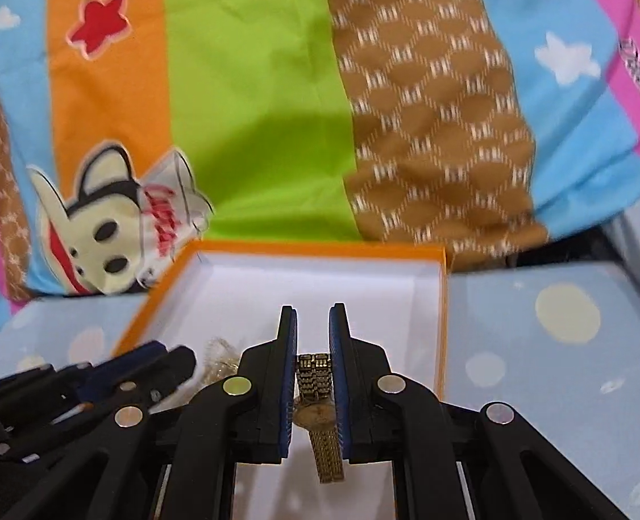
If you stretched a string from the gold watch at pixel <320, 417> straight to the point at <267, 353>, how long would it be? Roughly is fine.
33 millimeters
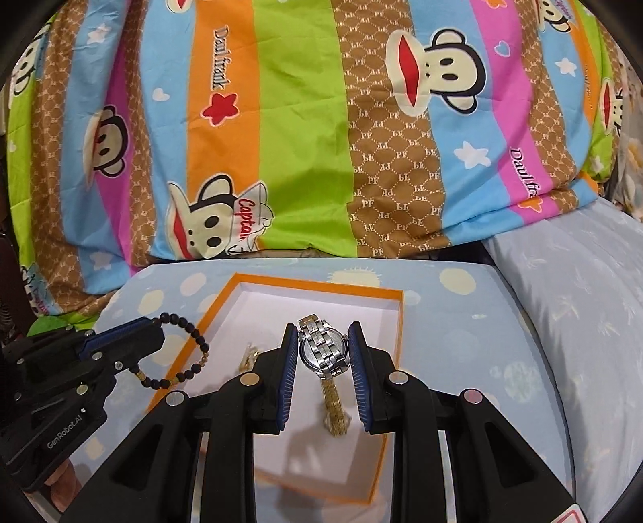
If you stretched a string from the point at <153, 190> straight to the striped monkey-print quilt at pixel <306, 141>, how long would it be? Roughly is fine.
320 millimeters
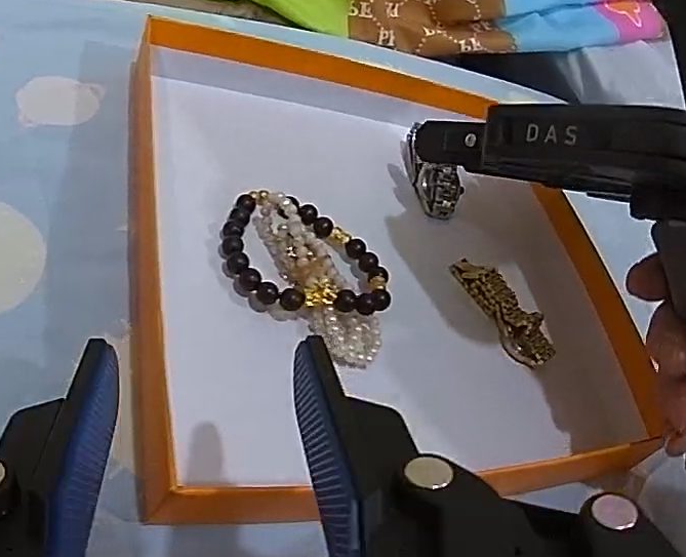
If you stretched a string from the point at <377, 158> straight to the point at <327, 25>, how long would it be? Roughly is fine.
132 millimeters
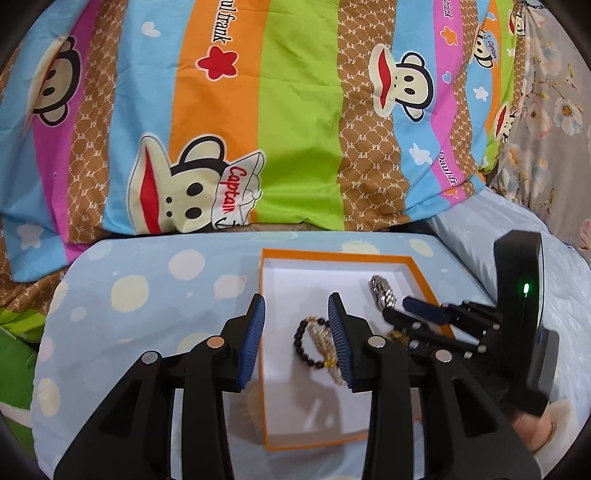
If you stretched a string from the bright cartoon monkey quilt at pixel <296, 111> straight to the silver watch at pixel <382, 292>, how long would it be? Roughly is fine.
297 millimeters
